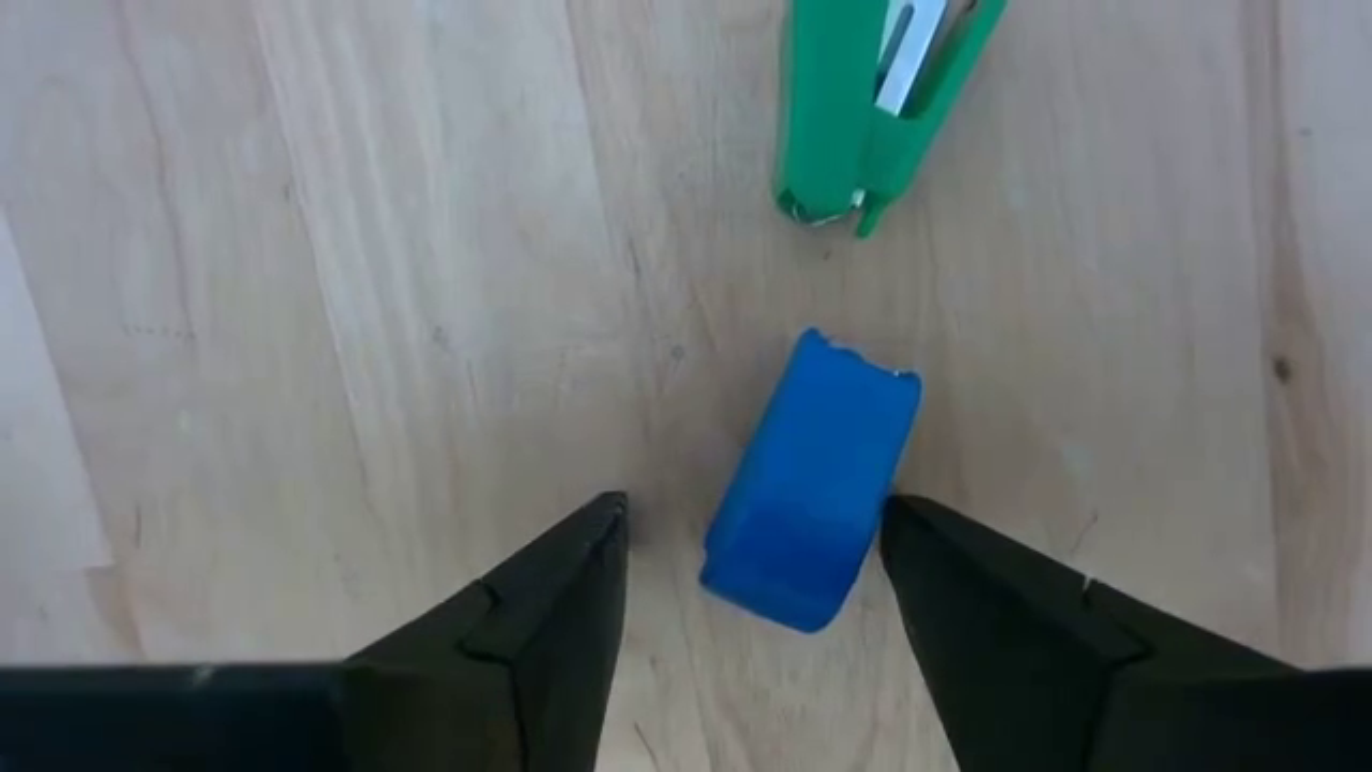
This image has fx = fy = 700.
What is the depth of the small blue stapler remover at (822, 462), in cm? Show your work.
Physical size ≈ 3.6 cm
Edges: (756, 614), (867, 361)
Size in the image = √((867 - 756)² + (614 - 361)²) = 276 px
Distance = focal length × physical size / size in the image = 700 × 3.6 / 276 = 9.1 cm
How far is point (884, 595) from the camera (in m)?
0.111
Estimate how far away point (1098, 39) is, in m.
0.099
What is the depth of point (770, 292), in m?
0.105
